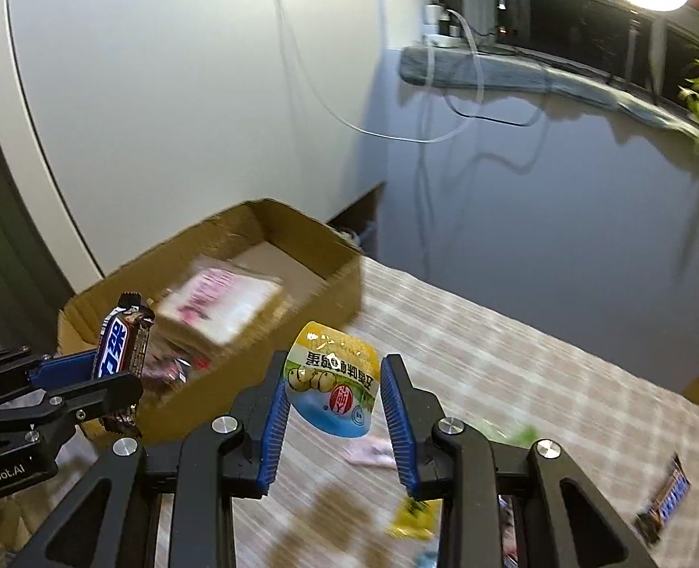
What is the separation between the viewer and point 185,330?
0.24 metres

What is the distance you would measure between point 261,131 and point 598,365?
50.8 cm

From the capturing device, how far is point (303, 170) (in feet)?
1.80

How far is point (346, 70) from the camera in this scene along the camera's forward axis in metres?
0.52

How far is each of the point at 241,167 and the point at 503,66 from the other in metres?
0.48

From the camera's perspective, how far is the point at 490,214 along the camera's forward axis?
66.1 centimetres

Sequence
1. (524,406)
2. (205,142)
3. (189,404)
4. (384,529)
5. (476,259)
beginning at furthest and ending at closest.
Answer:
(476,259) > (205,142) > (524,406) > (189,404) > (384,529)

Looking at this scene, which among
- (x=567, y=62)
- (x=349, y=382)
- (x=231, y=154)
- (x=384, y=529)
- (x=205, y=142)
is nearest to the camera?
(x=349, y=382)

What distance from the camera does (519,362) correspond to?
0.26 meters

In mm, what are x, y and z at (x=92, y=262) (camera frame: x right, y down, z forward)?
(-296, -23, 301)

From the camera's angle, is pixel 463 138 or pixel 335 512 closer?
pixel 335 512

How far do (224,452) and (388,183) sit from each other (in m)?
0.78

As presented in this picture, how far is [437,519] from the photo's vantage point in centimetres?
16.9

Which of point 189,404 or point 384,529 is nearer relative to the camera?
point 384,529

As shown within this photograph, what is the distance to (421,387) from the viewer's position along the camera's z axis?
25.0 centimetres

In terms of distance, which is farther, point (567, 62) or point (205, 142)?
point (567, 62)

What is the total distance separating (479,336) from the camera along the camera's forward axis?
0.921 feet

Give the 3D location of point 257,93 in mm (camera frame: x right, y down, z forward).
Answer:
(-126, -268, 401)

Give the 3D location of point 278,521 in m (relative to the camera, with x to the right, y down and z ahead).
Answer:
(-0.045, 0.156, 0.175)

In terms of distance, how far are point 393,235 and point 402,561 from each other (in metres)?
0.79

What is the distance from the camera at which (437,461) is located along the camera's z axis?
0.07 meters

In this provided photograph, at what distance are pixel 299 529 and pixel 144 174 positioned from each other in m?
0.39

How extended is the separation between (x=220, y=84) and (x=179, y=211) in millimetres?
176
